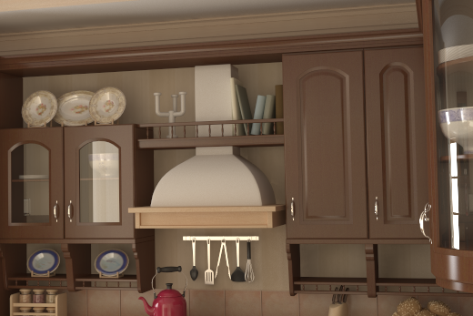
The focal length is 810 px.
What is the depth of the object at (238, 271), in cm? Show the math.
Edge pixels: (238, 240), (237, 282)
Real size ≈ 22.1 cm
Apparent size = √((238 − 237)² + (282 − 240)²) = 42 px
Depth = focal length × real size / apparent size = 810 × 22.1 / 42 = 426.2 cm
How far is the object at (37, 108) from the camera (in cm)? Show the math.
Edge pixels: (39, 90), (39, 127)
Real size ≈ 20.5 cm
Apparent size = 127 − 90 = 37 px
Depth = focal length × real size / apparent size = 810 × 20.5 / 37 = 448.8 cm
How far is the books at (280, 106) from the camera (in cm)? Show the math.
Edge pixels: (278, 84), (279, 134)
Real size ≈ 26.0 cm
Apparent size = √((279 − 278)² + (134 − 84)²) = 50 px
Depth = focal length × real size / apparent size = 810 × 26.0 / 50 = 421.2 cm
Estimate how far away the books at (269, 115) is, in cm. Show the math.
Edge pixels: (269, 94), (267, 134)
Real size ≈ 21.2 cm
Apparent size = √((269 − 267)² + (134 − 94)²) = 40 px
Depth = focal length × real size / apparent size = 810 × 21.2 / 40 = 429.3 cm
